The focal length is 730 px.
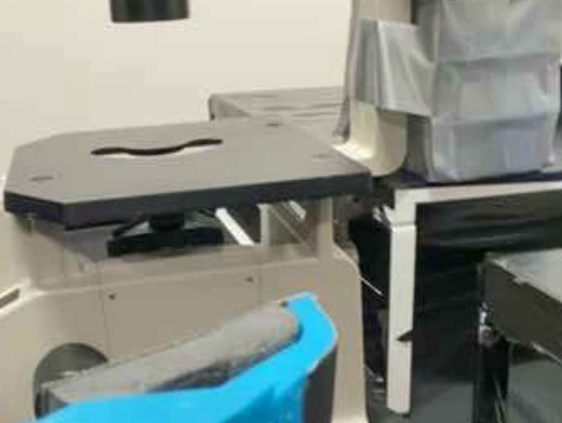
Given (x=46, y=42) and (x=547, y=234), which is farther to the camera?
(x=46, y=42)

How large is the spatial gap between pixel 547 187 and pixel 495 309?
17.0 centimetres

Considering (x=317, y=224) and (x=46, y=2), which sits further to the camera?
(x=46, y=2)

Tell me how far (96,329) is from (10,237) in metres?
0.070

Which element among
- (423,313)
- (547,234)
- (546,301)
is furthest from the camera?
(547,234)

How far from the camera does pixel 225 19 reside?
1.128m

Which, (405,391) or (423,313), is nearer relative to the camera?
(405,391)

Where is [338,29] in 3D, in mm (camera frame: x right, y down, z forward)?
(88, -287, 1168)

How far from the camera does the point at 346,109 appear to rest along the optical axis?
0.543 meters

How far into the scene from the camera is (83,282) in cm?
39.4

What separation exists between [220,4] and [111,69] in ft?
0.637

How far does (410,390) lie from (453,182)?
0.154 metres

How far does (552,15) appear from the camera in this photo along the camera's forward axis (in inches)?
16.94

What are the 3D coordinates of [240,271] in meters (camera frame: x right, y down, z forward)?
(-0.023, 0.033, 0.409)

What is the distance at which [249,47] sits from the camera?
1.146 meters

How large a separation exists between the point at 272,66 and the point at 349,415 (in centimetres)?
79.7

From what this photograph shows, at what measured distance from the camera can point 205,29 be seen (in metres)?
1.125

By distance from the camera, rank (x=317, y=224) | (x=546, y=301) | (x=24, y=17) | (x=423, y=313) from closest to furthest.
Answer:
(x=546, y=301), (x=317, y=224), (x=423, y=313), (x=24, y=17)

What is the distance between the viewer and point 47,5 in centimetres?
106.5

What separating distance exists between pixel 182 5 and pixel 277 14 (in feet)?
2.544

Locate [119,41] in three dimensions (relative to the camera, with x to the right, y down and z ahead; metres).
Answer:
(-0.245, -0.259, 1.103)

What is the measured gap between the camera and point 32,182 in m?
0.379

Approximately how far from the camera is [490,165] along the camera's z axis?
17.85 inches
